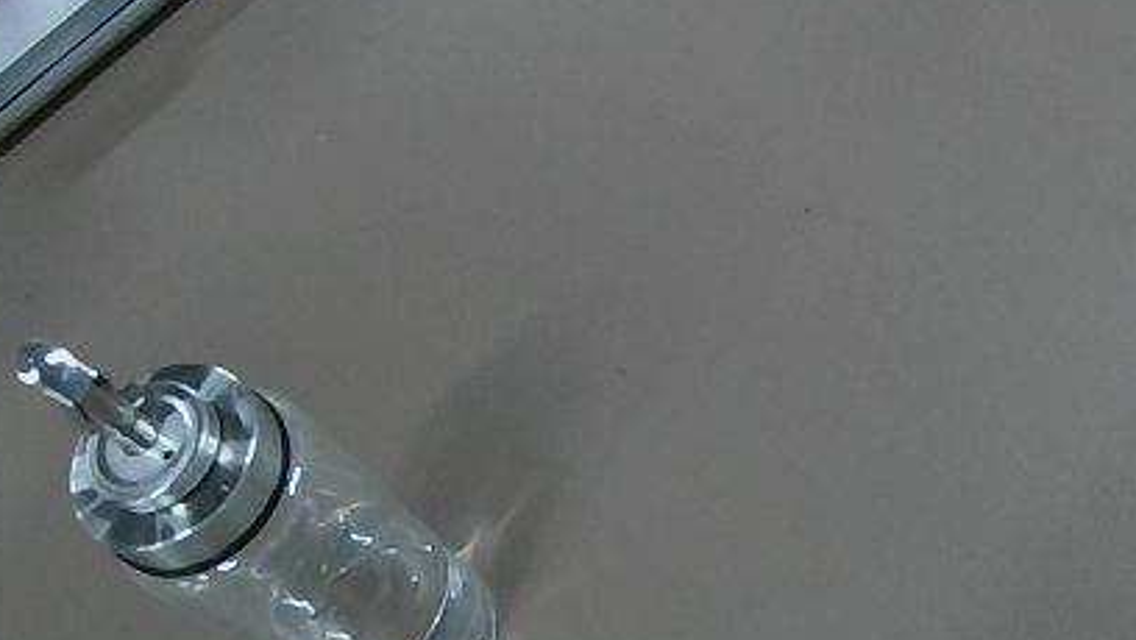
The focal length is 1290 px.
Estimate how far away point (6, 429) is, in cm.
54.0
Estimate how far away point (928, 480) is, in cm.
43.4
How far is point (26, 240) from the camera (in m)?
0.589
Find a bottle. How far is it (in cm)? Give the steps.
Pixel: (232, 507)
Edges: (195, 607), (305, 419)
Apparent size = √((305 − 195)² + (607 − 419)²) = 218 px
Physical size ≈ 5.5 cm
Depth = focal length × physical size / apparent size = 1290 × 5.5 / 218 = 32.5 cm
